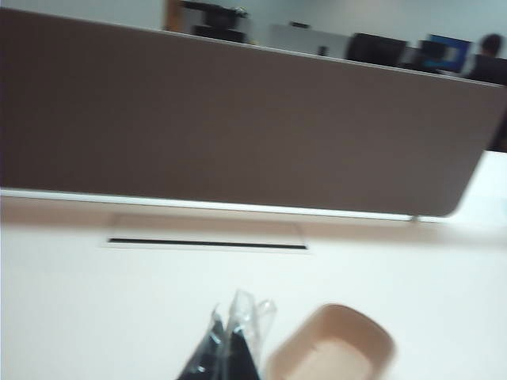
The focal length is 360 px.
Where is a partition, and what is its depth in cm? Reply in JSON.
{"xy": [238, 127], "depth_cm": 71.1}
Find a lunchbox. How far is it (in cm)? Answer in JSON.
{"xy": [333, 348], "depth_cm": 50.1}
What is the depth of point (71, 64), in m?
0.617
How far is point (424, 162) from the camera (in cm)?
81.2
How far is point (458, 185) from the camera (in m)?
0.859
